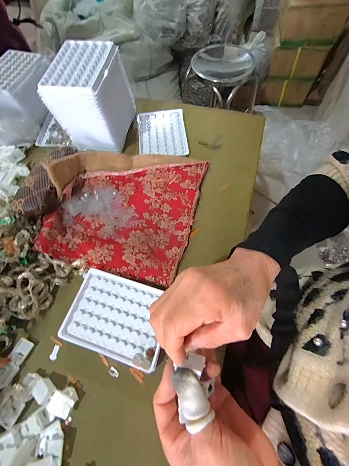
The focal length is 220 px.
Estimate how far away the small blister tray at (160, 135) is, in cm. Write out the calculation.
Endpoints: (138, 132), (186, 133)
True size ≈ 9.8 cm
Size in the image = √((186 - 138)² + (133 - 132)²) = 48 px
Distance from the camera = focal length × true size / size in the image = 220 × 9.8 / 48 = 44.9 cm
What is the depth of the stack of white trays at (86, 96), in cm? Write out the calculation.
Endpoints: (86, 40), (86, 149)
True size ≈ 20.0 cm
Size in the image = 149 - 40 = 109 px
Distance from the camera = focal length × true size / size in the image = 220 × 20.0 / 109 = 40.4 cm
